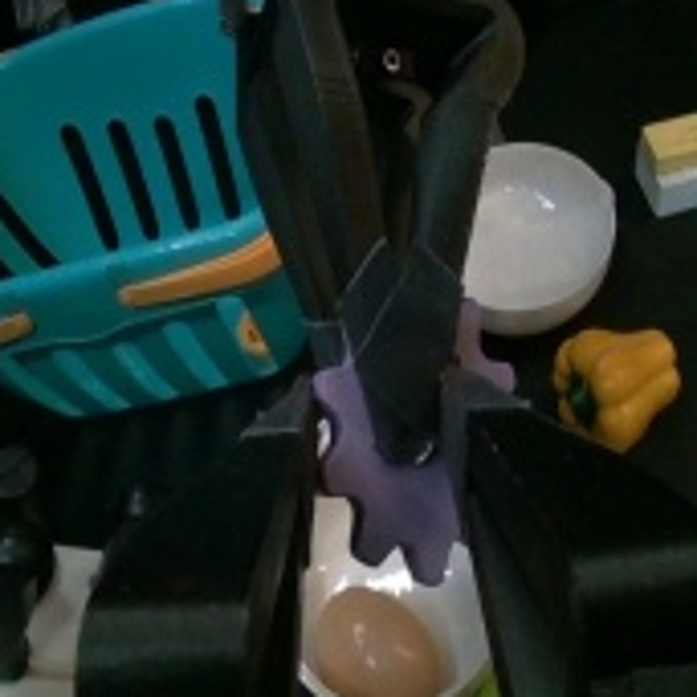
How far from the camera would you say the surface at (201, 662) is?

71 millimeters

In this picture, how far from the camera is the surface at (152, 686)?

71 millimeters

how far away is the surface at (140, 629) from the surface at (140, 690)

5 millimeters

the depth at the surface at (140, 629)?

72 millimeters

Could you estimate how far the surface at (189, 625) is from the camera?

72 millimeters

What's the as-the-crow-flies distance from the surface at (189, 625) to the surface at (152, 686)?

6 millimeters

